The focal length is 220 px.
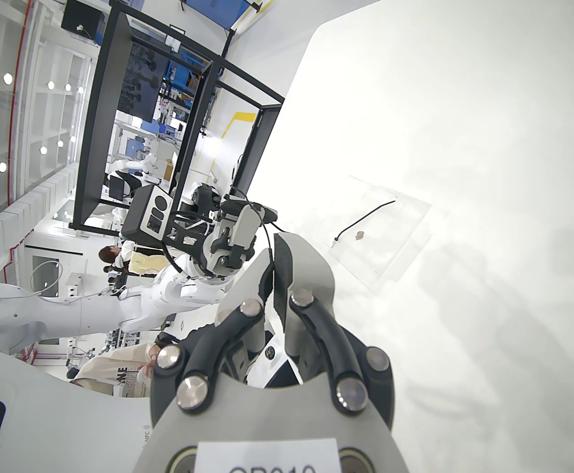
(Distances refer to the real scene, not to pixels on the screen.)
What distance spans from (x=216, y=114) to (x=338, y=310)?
4.361 metres

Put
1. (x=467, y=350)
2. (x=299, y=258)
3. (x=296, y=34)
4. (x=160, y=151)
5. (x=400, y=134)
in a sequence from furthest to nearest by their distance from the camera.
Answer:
1. (x=160, y=151)
2. (x=296, y=34)
3. (x=400, y=134)
4. (x=467, y=350)
5. (x=299, y=258)

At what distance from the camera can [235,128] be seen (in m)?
2.757

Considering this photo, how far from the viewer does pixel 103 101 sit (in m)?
0.751

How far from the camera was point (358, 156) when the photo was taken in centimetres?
32.8

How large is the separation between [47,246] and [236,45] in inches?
191.93

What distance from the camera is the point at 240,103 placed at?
2818 mm

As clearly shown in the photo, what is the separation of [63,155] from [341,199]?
586.2cm

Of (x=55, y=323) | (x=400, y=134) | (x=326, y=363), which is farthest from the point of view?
(x=55, y=323)

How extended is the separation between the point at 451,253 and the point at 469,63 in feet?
0.712

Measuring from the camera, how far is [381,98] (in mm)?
311

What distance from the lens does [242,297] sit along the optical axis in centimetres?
9.2

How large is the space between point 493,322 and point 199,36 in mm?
5537

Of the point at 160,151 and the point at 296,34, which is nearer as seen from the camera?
the point at 296,34

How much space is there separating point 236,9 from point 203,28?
2.635ft

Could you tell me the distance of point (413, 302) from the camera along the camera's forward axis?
22.8cm

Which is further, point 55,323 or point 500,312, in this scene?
point 55,323

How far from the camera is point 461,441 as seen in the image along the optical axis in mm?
168

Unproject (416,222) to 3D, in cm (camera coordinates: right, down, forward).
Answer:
(15.1, -1.8, 24.1)

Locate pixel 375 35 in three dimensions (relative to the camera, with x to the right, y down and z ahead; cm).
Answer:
(16.0, -35.6, 34.5)

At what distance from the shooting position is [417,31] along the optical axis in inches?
10.92

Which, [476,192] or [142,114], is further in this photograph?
[142,114]

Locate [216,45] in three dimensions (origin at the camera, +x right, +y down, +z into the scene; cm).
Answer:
(-130.1, -373.7, 389.4)
